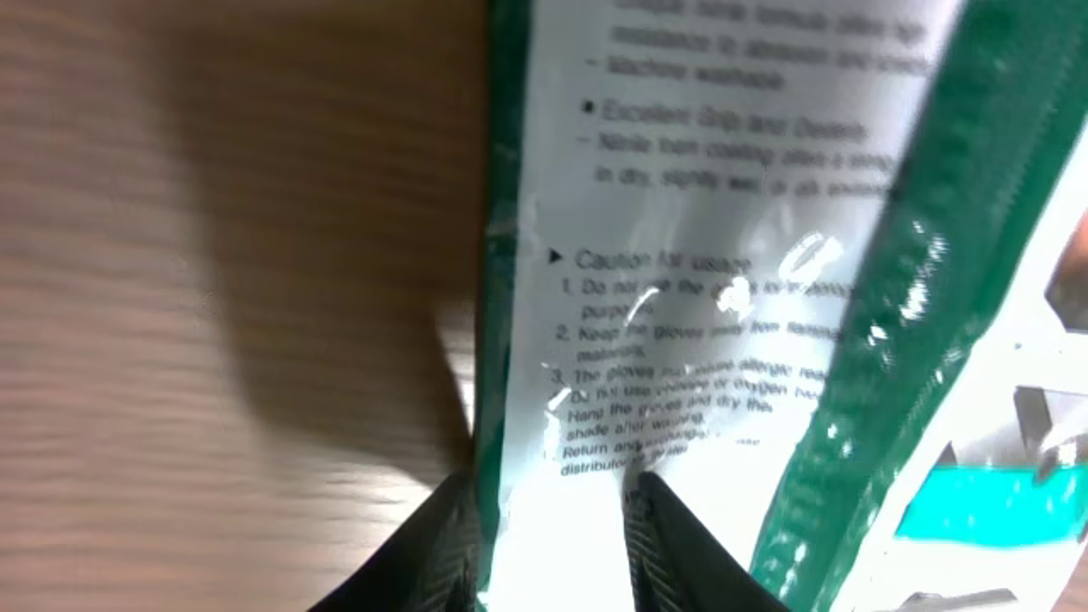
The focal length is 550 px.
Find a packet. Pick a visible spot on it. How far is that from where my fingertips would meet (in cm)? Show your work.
Where the fingertips would meet: at (542, 503), depth ~ 9.5 cm
Packet: at (704, 119), depth ~ 7.6 cm
Ahead = object depth - fingertip depth = 7.6 - 9.5 = -1.9 cm
Right of the fingertips ~ 2.3 cm
Down from the fingertips ~ -6.0 cm
Straight-line distance = sqrt(ahead**2 + right**2 + down**2) = sqrt((-1.9)**2 + 2.3**2 + (-6.0)**2) = 6.7 cm
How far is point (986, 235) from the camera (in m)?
0.088
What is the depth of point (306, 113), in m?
0.069
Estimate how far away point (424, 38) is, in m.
0.067
